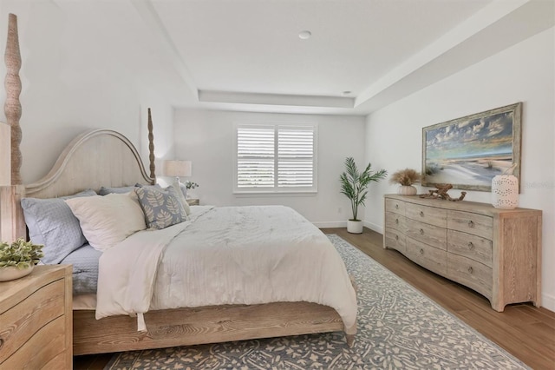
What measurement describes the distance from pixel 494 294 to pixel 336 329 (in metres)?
1.56

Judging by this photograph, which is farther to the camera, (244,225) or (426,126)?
(426,126)

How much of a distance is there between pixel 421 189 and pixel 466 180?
0.84 metres

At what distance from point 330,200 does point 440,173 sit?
2336 millimetres

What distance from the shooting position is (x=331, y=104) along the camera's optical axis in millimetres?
4715

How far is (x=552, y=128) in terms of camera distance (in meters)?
2.17

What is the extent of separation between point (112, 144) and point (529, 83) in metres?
4.07

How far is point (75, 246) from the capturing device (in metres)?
1.60

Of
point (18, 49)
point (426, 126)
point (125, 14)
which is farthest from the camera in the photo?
point (426, 126)

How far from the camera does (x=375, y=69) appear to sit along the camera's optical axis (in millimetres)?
3504

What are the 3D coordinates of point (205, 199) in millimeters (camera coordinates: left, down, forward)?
(1461, 289, 5027)

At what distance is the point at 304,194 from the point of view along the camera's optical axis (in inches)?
211

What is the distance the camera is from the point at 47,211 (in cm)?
150

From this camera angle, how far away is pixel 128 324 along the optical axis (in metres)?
1.56

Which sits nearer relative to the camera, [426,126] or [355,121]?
[426,126]

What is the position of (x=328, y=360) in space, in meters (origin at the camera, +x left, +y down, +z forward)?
(-0.33, 1.12, 1.60)

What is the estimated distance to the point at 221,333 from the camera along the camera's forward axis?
5.38ft

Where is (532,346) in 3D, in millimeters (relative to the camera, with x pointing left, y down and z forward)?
(-1764, 1117, 1721)

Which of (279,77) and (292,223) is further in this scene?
(279,77)

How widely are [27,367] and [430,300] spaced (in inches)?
111

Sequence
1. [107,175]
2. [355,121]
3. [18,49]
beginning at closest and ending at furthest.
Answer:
[18,49] → [107,175] → [355,121]

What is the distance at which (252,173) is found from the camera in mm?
5168

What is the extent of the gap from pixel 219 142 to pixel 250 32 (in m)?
2.68
